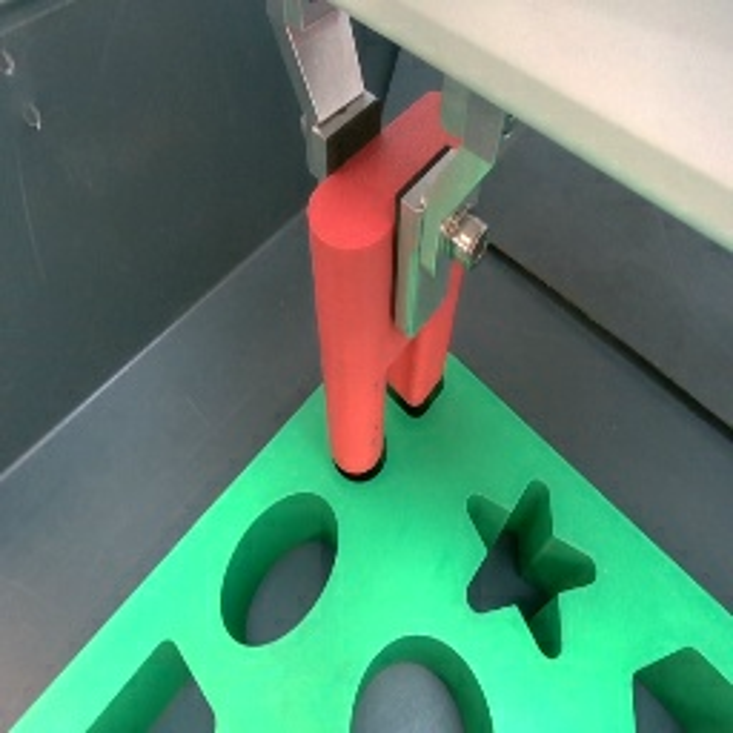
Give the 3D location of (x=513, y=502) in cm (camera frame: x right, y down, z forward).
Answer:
(7.0, 4.6, 20.0)

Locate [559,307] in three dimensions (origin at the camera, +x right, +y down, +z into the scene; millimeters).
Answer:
(142, -31, 314)

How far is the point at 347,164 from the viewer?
127mm

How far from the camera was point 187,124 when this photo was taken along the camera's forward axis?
269 mm

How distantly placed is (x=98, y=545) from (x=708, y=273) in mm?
369

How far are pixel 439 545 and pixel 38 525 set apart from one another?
0.719 ft

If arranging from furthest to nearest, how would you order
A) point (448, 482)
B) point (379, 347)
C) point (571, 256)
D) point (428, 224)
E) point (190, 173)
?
point (571, 256), point (190, 173), point (448, 482), point (379, 347), point (428, 224)

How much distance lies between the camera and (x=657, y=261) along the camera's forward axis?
0.909 feet

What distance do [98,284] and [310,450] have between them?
0.517 feet

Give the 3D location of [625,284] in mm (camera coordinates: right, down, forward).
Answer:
(174, -40, 288)

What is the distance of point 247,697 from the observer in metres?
0.166

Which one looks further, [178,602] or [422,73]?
[422,73]

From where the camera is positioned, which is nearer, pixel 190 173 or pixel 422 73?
pixel 190 173

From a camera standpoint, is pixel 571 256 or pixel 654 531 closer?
pixel 654 531

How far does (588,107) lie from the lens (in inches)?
2.56

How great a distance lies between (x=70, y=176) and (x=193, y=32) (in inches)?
3.60

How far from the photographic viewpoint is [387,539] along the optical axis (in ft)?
0.633

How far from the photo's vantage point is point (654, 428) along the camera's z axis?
0.895ft

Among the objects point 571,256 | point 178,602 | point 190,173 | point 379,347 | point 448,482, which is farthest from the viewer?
point 571,256

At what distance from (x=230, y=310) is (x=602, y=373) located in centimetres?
25.2

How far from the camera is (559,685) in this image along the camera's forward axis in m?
0.168

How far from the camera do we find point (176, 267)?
11.65 inches
